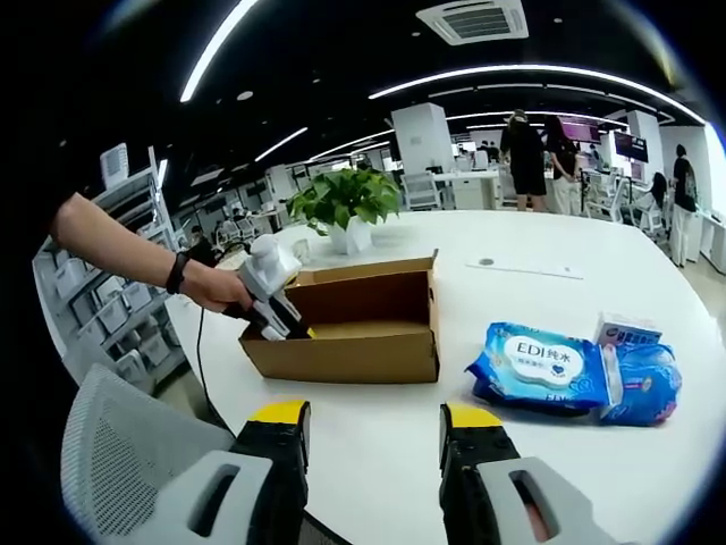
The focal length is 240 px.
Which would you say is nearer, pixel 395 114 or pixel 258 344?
pixel 258 344

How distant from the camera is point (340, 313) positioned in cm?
45.5

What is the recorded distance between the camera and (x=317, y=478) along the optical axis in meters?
0.198

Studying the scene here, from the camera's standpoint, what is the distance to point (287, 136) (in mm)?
4255

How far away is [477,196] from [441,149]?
2.460 meters

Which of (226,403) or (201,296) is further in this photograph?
(226,403)

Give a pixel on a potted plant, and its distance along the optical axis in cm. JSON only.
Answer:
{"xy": [340, 204], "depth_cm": 68.4}

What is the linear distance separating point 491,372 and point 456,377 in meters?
0.067

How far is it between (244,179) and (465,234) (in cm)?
581.2

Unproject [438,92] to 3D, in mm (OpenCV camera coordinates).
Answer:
(1381, -4245, 3673)

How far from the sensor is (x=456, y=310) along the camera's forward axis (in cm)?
41.4

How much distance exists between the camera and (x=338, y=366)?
30.6 centimetres

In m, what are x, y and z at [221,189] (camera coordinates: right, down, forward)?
(-3.611, -2.431, 4.486)

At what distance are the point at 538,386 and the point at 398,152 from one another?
5.894 meters

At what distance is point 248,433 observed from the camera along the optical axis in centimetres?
7.0

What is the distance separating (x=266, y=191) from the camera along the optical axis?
506.8cm

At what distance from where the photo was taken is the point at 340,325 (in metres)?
0.457

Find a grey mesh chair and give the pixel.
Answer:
(125, 454)

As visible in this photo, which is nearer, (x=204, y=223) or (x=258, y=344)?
(x=258, y=344)

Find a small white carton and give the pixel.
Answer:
(627,332)
